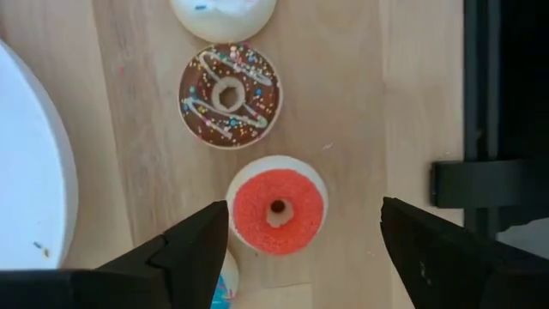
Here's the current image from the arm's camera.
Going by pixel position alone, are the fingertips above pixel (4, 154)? no
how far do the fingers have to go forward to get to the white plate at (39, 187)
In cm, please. 1.8cm
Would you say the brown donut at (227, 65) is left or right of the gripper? left
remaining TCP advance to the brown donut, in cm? 3.1cm
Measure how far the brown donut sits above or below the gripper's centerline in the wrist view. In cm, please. up by 5.2cm
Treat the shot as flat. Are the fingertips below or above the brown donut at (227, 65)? below
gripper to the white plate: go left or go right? left
